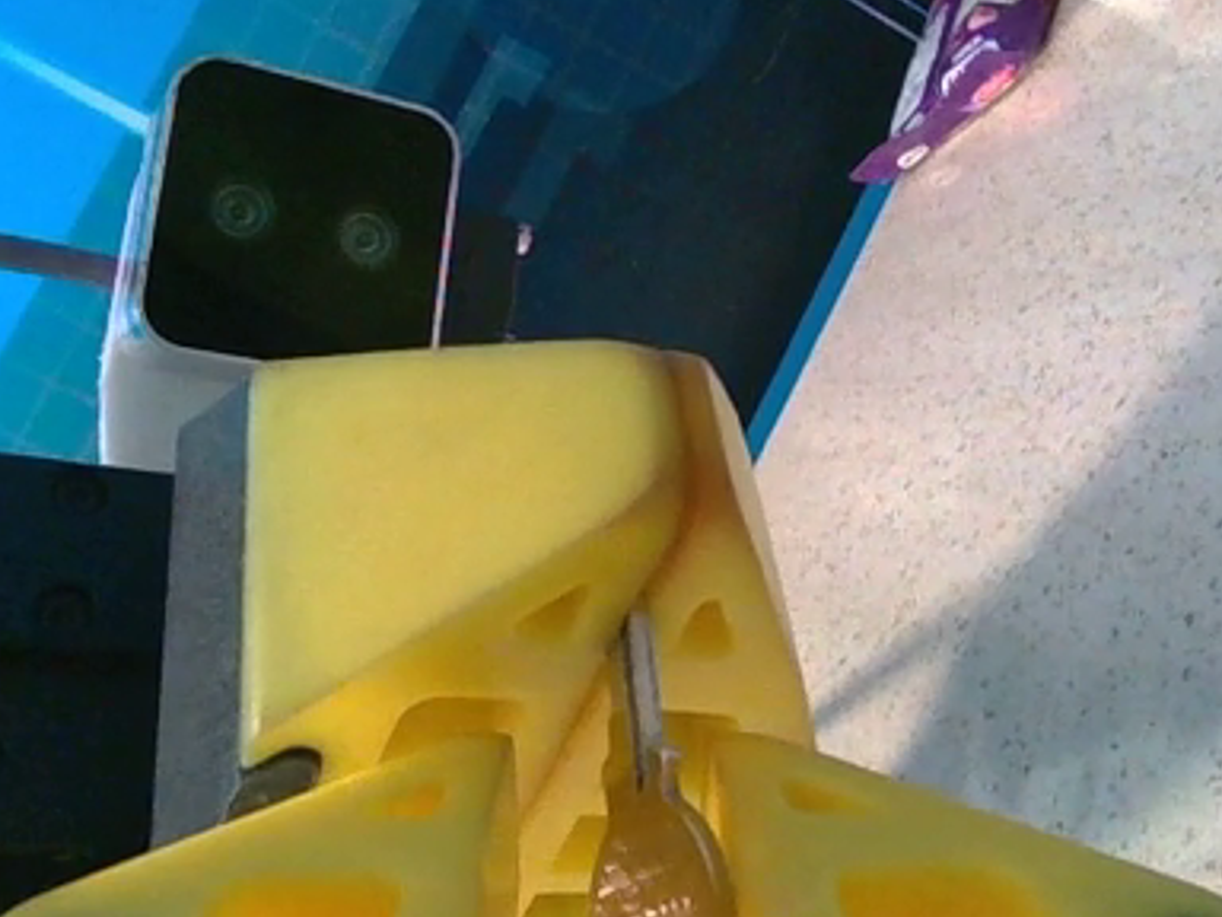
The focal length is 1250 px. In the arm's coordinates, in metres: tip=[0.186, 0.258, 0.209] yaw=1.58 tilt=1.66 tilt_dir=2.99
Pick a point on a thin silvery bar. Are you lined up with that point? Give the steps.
Thin silvery bar: pixel (641, 682)
Going straight down, the gripper lands at: (608, 800)
Gap right in the image ≈ 0.010 m
Gap up in the image ≈ -0.001 m
Image right, in the arm's axes = (cos(yaw), sin(yaw)) = (cos(1.58), sin(1.58)) = (-0.009, 1.000)
Image up, in the arm's axes = (-sin(yaw), cos(yaw)) = (-1.000, -0.009)
Move = gap right × image right + gap up × image up = 0.010 × (-0.009, 1.000) + (-0.001) × (-1.000, -0.009) = (0.001, 0.010) m
Target = tip + move = (0.186, 0.258) + (0.001, 0.010) = (0.187, 0.268) m
Distance to move = √(0.001² + 0.010²) = 0.010 m
Lined up (within 0.02 m)? 0.010 < 0.02, so yes
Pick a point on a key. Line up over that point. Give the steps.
Key: pixel (657, 915)
Going straight down, the gripper lands at: (608, 800)
Gap right in the image ≈ 0.003 m
Gap up in the image ≈ -0.014 m
Image right, in the arm's axes = (cos(yaw), sin(yaw)) = (cos(1.58), sin(1.58)) = (-0.009, 1.000)
Image up, in the arm's axes = (-sin(yaw), cos(yaw)) = (-1.000, -0.009)
Move = gap right × image right + gap up × image up = 0.003 × (-0.009, 1.000) + (-0.014) × (-1.000, -0.009) = (0.014, 0.003) m
Target = tip + move = (0.186, 0.258) + (0.014, 0.003) = (0.200, 0.261) m
Distance to move = √(0.014² + 0.003²) = 0.014 m
Lined up before the move (within 0.02 m)? 0.014 < 0.02, so yes
